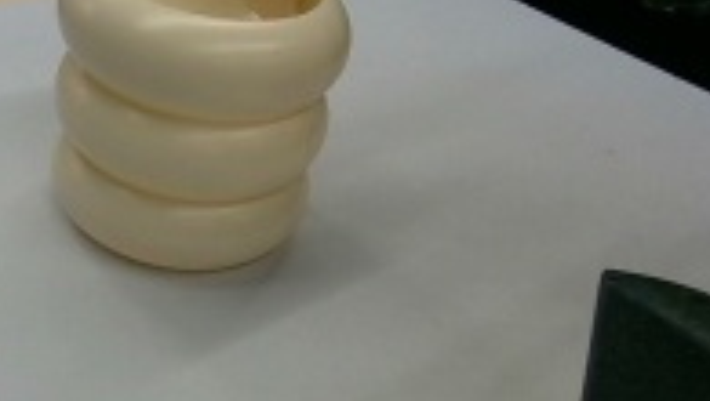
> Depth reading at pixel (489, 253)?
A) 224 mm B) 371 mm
B
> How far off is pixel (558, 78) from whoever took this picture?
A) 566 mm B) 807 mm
A
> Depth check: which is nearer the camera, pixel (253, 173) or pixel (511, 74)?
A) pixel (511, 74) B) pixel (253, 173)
B
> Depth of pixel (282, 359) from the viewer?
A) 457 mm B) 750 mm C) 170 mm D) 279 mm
D
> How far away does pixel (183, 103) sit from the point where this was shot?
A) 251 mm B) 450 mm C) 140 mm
A
